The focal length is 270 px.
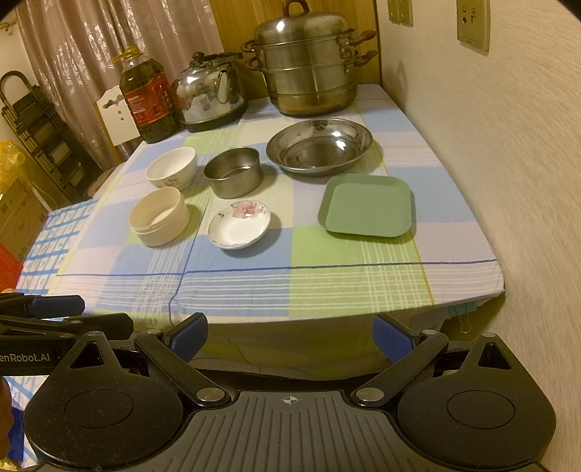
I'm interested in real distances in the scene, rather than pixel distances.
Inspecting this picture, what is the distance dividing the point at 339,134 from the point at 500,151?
347 mm

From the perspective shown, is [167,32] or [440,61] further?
[167,32]

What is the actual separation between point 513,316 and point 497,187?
0.576 feet

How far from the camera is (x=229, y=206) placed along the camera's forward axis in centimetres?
47.1

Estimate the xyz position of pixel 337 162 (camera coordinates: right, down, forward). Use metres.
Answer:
(0.094, -0.165, 0.492)

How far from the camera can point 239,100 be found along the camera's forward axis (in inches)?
29.19

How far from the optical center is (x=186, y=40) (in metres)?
1.274

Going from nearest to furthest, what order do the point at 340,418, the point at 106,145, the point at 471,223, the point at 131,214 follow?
the point at 340,418
the point at 471,223
the point at 131,214
the point at 106,145

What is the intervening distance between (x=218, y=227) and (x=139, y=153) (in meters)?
0.572

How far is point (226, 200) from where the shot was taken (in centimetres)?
49.3

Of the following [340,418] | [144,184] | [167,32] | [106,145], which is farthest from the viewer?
[106,145]

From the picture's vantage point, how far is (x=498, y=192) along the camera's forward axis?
28.4cm

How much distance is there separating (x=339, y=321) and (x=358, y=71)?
2.711 feet

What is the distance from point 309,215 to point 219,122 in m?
0.511

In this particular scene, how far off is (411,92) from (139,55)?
0.810m

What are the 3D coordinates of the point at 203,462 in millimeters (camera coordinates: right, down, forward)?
(-15, 38, 36)

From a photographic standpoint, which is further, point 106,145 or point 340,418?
point 106,145

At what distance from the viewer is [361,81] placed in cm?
77.6

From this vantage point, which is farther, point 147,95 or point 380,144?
point 147,95

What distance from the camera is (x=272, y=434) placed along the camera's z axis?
4.4 cm

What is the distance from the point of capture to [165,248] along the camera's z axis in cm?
44.4

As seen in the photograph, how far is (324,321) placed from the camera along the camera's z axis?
311mm

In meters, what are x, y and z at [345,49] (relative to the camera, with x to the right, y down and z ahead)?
(0.139, -0.485, 0.517)
